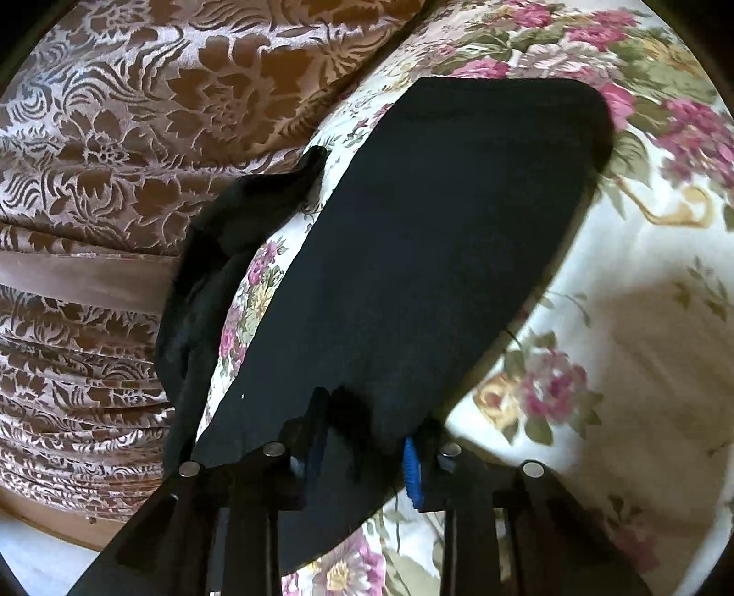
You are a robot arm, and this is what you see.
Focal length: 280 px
* **extra camera distance pixel (378, 131) compared to pixel (430, 434):** 7.1 centimetres
* **pixel (261, 127) camera distance:** 30.0 centimetres
* **pixel (128, 401) z distance from camera:** 43.6 centimetres
* **depth to pixel (138, 402):** 45.2 centimetres
* **pixel (381, 248) distance from viewpoint:** 12.7 centimetres
